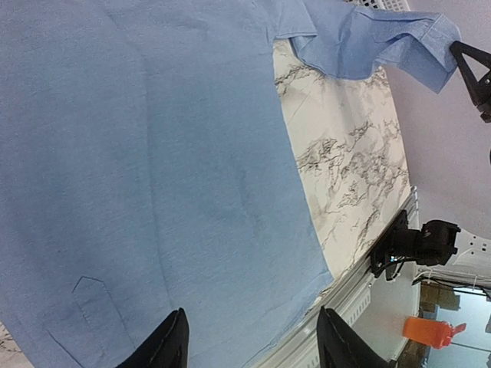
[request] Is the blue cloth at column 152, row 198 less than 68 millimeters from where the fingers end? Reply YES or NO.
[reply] NO
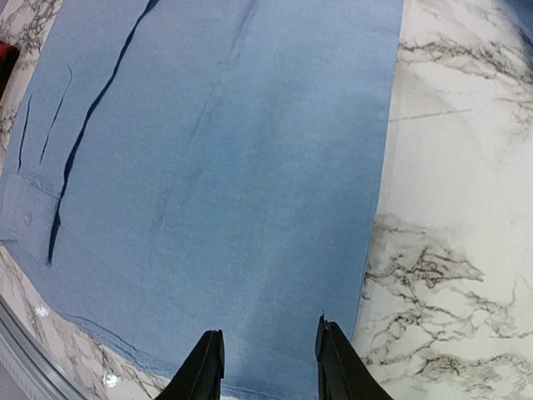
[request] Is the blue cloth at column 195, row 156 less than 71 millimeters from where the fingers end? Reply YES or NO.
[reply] NO
